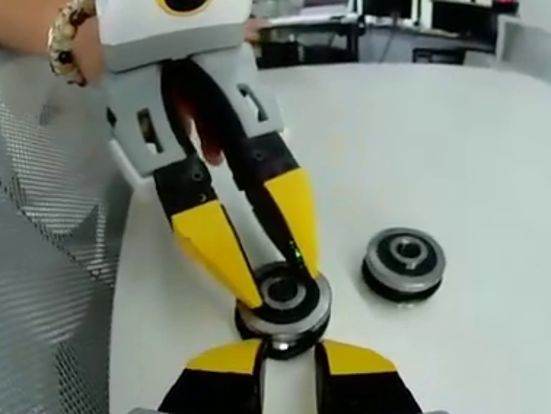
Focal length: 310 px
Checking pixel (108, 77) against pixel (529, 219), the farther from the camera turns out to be pixel (529, 219).
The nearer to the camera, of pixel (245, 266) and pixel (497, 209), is pixel (245, 266).
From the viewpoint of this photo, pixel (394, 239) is 0.15 m away.
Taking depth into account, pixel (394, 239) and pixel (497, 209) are 0.12 m apart.
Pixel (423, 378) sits 0.11 m from the camera.
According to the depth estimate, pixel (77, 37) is 0.15 m from the camera.
